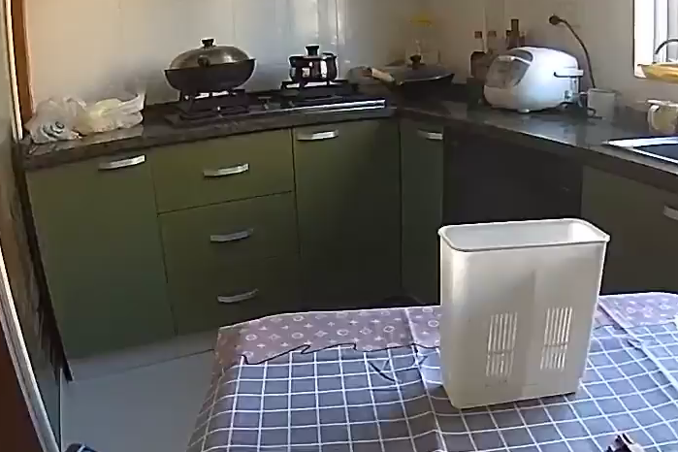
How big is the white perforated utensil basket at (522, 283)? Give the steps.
Real size ~ 16.2 cm
Opposite edges: (524, 221), (525, 399)
Apparent size = sqrt((525 - 524)**2 + (399 - 221)**2) = 178 px
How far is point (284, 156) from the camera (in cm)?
190.6
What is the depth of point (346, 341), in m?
0.658
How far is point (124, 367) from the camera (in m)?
1.959
